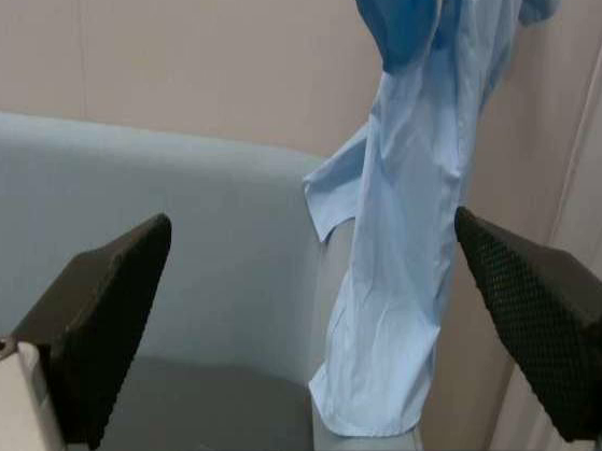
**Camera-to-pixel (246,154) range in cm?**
approximately 73.5 centimetres

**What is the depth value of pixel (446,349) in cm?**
approximately 88.3 centimetres

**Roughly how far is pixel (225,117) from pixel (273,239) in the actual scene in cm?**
approximately 23.9 centimetres

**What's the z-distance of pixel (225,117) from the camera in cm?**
approximately 78.5 centimetres

